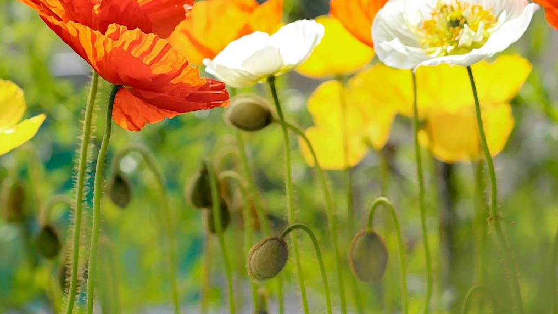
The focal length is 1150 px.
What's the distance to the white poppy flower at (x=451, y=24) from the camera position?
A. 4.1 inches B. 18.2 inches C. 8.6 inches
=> B
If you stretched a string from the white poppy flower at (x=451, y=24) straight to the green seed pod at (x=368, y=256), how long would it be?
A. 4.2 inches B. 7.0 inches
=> A
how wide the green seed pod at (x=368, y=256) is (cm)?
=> 1.6 centimetres
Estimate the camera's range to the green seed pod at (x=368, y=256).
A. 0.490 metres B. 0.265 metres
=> A
